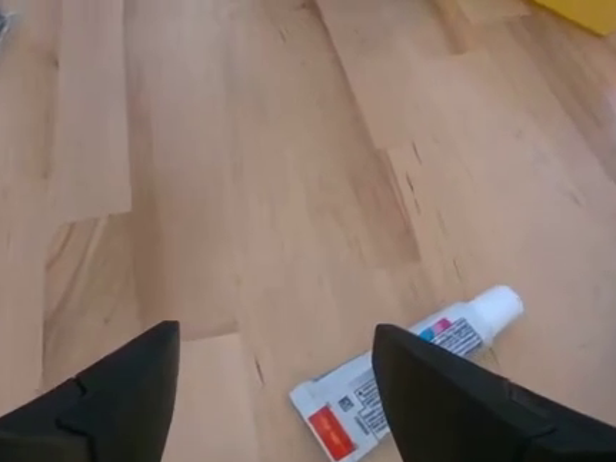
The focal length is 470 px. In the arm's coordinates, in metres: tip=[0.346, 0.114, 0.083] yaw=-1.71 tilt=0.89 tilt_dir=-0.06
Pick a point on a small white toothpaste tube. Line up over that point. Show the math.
Small white toothpaste tube: at (336, 399)
Going straight down, the gripper lands at: (289, 420)
Error right in the image: about 0.019 m
Error up in the image: about 0.007 m
Image right, in the arm's axes = (cos(yaw), sin(yaw)) = (cos(-1.71), sin(-1.71)) = (-0.139, -0.990)
Image up, in the arm's axes = (-sin(yaw), cos(yaw)) = (0.990, -0.139)
Move = error right * image right + error up * image up = 0.019 * (-0.139, -0.990) + 0.007 * (0.990, -0.139) = (0.004, -0.020) m
Target = tip + move = (0.346, 0.114) + (0.004, -0.020) = (0.350, 0.094) m
Length of the move = sqrt(0.004^2 + (-0.020)^2) = 0.02040 m
Lined up before moving (within 0.02 m)? 0.02040 >= 0.02, so no
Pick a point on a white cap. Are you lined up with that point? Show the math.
White cap: at (498, 306)
Going straight down, the gripper lands at: (289, 420)
Error right in the image: about 0.087 m
Error up in the image: about 0.040 m
Image right, in the arm's axes = (cos(yaw), sin(yaw)) = (cos(-1.71), sin(-1.71)) = (-0.139, -0.990)
Image up, in the arm's axes = (-sin(yaw), cos(yaw)) = (0.990, -0.139)
Move = error right * image right + error up * image up = 0.087 * (-0.139, -0.990) + 0.040 * (0.990, -0.139) = (0.028, -0.092) m
Target = tip + move = (0.346, 0.114) + (0.028, -0.092) = (0.374, 0.022) m
Length of the move = sqrt(0.028^2 + (-0.092)^2) = 0.096 m
Lined up (within 0.02 m)? 0.096 >= 0.02, so no
